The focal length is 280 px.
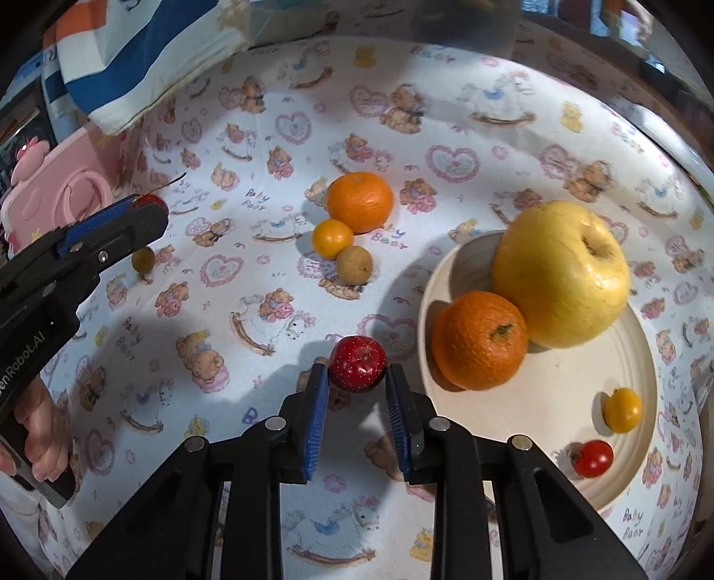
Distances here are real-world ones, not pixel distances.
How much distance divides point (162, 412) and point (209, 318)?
7.0 cm

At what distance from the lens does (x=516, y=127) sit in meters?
0.119

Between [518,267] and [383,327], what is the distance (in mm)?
84

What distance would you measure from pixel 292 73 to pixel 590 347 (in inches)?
11.58

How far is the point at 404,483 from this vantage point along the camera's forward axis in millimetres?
109

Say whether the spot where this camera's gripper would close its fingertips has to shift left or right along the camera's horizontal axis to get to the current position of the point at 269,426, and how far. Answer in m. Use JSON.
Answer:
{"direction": "left", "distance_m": 0.028}

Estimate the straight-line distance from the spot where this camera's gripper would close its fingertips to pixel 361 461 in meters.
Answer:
0.043

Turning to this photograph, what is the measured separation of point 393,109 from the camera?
149mm

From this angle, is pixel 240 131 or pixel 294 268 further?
pixel 240 131

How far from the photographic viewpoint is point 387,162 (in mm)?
186

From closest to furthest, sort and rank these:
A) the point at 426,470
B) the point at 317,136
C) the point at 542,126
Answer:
the point at 426,470 → the point at 542,126 → the point at 317,136

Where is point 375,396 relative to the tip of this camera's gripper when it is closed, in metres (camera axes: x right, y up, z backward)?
(0.008, -0.013, -0.007)

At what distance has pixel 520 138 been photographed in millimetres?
123

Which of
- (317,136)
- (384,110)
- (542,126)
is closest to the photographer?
(542,126)

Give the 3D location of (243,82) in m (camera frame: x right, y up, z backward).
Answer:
(-0.096, 0.184, -0.161)

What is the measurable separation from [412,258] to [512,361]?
108mm

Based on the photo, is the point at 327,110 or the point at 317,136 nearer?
the point at 327,110

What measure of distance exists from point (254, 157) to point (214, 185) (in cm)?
6.7

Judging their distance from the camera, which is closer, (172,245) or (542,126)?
(542,126)

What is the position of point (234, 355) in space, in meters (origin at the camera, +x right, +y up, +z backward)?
(-0.072, -0.032, -0.148)

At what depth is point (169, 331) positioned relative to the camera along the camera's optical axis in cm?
15.5

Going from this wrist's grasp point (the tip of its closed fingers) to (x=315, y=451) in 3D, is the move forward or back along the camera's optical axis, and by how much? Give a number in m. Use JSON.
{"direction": "back", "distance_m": 0.052}

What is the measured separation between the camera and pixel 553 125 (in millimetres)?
104

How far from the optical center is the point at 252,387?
13.7cm

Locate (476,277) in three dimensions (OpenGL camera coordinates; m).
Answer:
(0.078, 0.015, -0.168)

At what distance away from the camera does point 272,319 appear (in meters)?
0.162

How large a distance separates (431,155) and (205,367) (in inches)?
7.86
